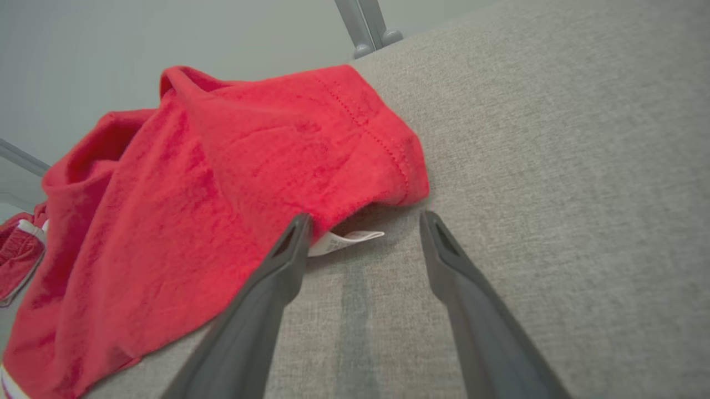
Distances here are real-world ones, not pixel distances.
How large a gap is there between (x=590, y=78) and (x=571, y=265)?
0.341 ft

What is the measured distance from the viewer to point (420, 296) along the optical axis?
110mm

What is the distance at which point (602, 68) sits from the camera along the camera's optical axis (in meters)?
0.136

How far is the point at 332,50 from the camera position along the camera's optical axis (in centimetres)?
51.7

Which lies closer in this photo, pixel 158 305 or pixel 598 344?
pixel 598 344

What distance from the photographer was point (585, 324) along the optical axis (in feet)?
0.282

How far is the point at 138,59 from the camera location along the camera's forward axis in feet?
1.651

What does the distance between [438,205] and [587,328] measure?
68mm

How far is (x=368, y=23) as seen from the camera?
499 mm

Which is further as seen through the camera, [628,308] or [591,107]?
[591,107]

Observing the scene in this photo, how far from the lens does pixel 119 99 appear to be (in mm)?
570

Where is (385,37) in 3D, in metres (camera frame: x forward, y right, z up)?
(0.518, 0.060, 0.310)

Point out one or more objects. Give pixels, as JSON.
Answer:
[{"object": "small white label", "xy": [344, 239]}]

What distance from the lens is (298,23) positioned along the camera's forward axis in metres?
0.473

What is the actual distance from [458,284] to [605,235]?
0.217ft

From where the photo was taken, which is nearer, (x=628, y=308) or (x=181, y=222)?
(x=628, y=308)

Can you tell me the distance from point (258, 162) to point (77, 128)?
0.798 m

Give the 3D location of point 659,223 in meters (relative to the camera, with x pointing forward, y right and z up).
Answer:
(0.092, 0.109, -0.009)
